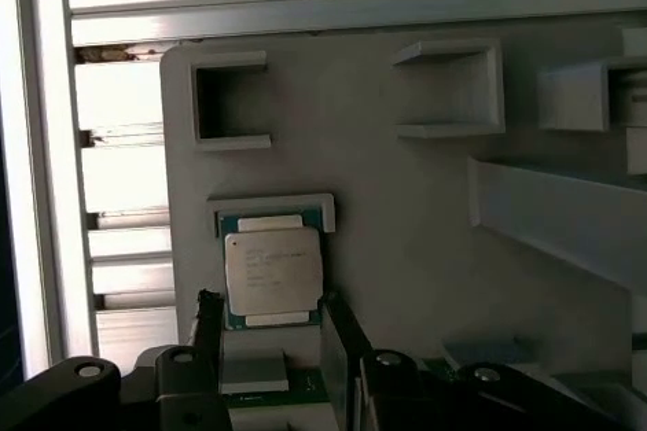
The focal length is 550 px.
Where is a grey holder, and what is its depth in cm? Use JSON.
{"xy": [456, 73], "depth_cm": 24.5}
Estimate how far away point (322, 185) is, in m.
0.254
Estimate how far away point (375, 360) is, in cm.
10.9
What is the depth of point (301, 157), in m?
0.254
